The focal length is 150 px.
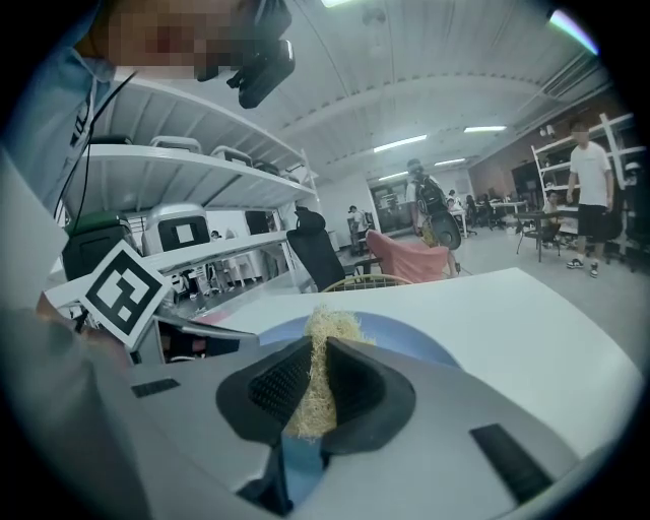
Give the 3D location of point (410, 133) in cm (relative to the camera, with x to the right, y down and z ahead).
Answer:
(211.5, -315.1, 272.9)

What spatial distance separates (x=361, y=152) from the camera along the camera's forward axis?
346.9cm

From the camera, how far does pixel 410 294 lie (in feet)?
1.00

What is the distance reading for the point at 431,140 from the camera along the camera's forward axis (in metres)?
3.02

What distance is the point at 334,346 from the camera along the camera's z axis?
0.10m

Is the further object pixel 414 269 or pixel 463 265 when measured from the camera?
pixel 463 265

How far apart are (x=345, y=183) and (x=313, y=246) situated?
183.97 inches

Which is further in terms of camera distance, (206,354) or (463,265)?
(463,265)

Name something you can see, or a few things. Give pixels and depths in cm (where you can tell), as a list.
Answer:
- plate (405, 339)
- sponge (323, 345): 10.7 cm

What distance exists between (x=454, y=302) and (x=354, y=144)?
4.14m

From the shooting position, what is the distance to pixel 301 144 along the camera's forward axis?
267.1 cm

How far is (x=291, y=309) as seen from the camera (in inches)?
16.13

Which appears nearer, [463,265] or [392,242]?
[392,242]

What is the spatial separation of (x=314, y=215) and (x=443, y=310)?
3.478ft

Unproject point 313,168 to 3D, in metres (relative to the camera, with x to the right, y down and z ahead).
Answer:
(-0.264, -2.696, 3.878)

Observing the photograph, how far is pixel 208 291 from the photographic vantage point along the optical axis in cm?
356.9

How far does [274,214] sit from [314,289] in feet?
4.17

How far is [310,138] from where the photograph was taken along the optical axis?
8.338 ft
